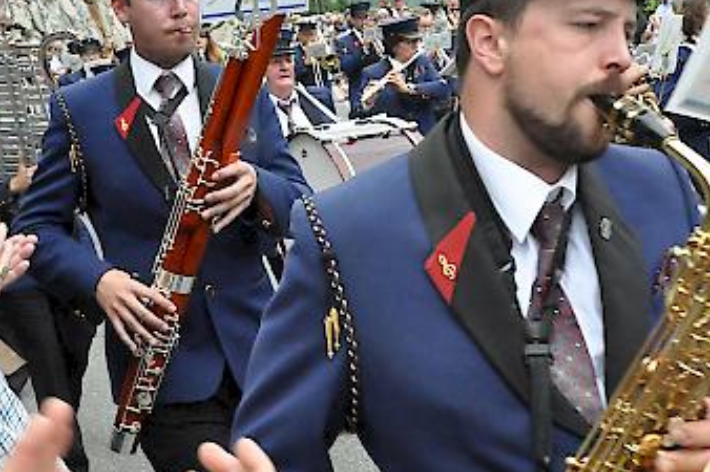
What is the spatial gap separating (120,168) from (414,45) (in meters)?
8.61

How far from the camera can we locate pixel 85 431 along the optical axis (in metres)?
5.99

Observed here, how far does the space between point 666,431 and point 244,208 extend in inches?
66.7

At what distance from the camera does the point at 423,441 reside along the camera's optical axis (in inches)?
74.8

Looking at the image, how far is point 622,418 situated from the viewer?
180 cm

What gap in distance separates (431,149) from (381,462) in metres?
0.61

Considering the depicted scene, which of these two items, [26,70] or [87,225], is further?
[26,70]

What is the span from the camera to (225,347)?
322cm

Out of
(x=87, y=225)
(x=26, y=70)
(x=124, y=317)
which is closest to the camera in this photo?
(x=124, y=317)

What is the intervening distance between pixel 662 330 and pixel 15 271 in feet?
4.29

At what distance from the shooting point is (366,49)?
1692 cm

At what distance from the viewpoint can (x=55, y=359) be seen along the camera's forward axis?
5322 mm

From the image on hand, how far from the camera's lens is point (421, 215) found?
200 cm

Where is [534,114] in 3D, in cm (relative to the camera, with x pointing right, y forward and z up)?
(34, 200, 23)

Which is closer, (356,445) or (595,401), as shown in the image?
(595,401)

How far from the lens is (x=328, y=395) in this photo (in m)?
1.95

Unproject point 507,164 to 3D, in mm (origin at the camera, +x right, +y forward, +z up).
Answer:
(288, 2028, 135)

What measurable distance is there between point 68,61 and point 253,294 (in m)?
10.4

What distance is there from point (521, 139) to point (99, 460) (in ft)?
13.7

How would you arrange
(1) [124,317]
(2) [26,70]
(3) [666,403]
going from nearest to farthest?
1. (3) [666,403]
2. (1) [124,317]
3. (2) [26,70]

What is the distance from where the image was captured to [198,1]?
3329mm

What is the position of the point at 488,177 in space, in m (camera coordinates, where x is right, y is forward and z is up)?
(0.25, 2.04, 0.11)

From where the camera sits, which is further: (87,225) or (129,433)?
(87,225)
